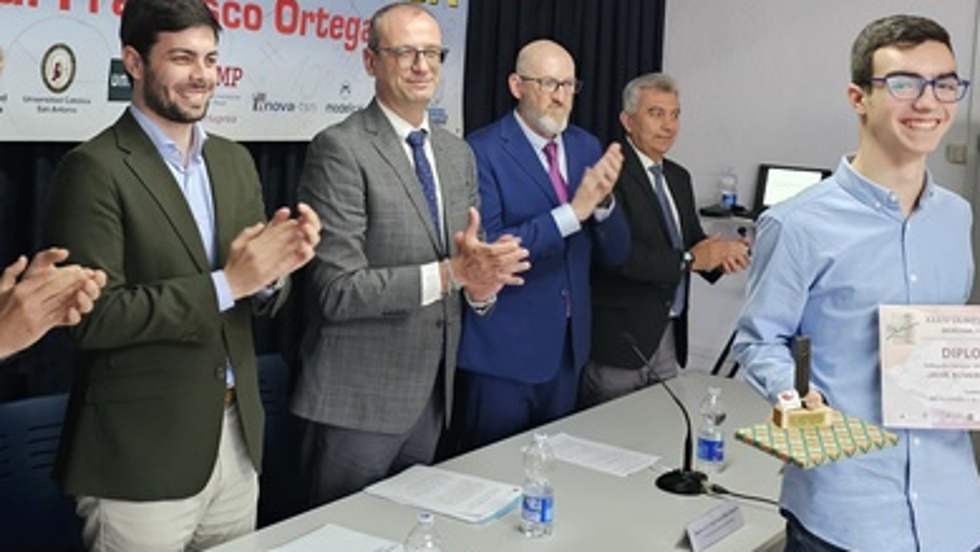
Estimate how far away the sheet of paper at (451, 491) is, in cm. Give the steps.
Endpoints: (385, 479), (514, 509)
True size ≈ 28.5 cm
Size in pixels = √((514 - 385)² + (509 - 479)²) = 132 px
Focal length ≈ 1090 px
Depth = focal length · true size / size in pixels = 1090 · 28.5 / 132 = 235.3 cm
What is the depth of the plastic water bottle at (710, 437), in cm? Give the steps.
Endpoints: (710, 386), (710, 477)
True size ≈ 22.7 cm
Size in pixels = 477 - 386 = 91 px
Depth = focal length · true size / size in pixels = 1090 · 22.7 / 91 = 271.9 cm
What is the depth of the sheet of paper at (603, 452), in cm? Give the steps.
Endpoints: (546, 439), (657, 466)
True size ≈ 27.9 cm
Size in pixels = √((657 - 546)² + (466 - 439)²) = 114 px
Depth = focal length · true size / size in pixels = 1090 · 27.9 / 114 = 266.8 cm
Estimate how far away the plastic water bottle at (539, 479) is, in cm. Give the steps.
Endpoints: (537, 433), (536, 538)
True size ≈ 20.8 cm
Size in pixels = √((537 - 536)² + (538 - 433)²) = 105 px
Depth = focal length · true size / size in pixels = 1090 · 20.8 / 105 = 215.9 cm
